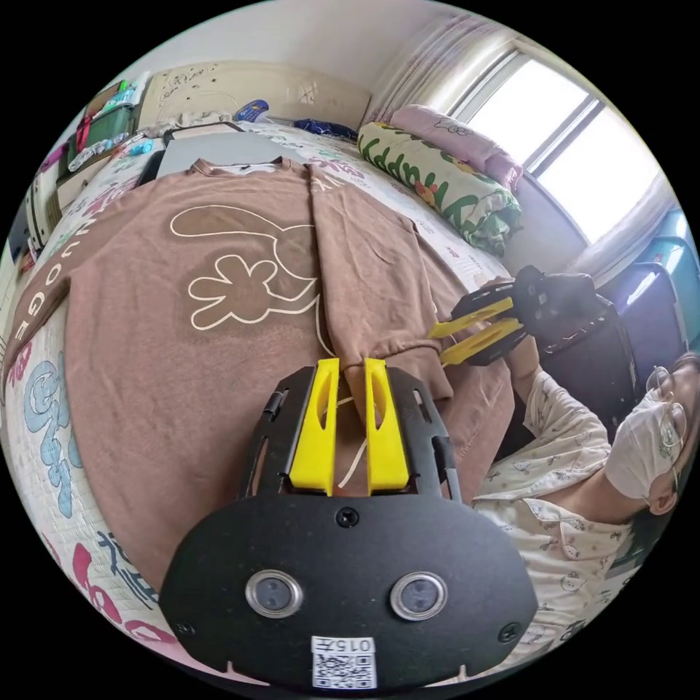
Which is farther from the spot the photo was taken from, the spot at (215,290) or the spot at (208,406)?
I think the spot at (215,290).
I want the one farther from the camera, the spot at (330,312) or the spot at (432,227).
The spot at (432,227) is the farther one.
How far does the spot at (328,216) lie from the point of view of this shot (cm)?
It's 36.3 centimeters away.
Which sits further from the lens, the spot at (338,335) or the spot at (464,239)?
The spot at (464,239) sits farther back.
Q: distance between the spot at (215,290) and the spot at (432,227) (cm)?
approx 78.2 centimeters
